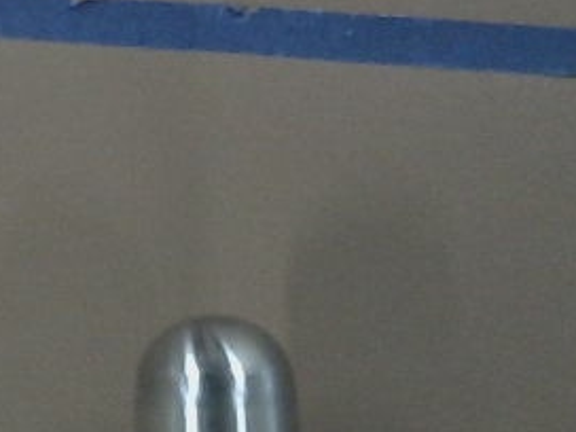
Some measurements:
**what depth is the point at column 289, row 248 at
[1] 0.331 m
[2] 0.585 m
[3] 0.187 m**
[3]

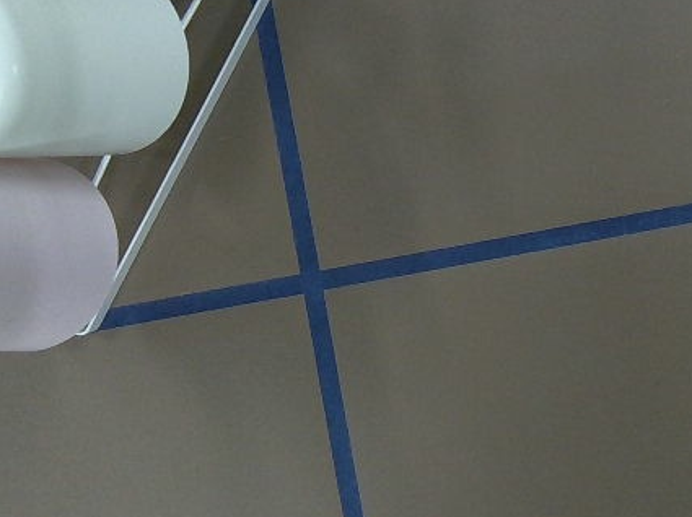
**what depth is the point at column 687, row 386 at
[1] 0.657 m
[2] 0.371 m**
[2]

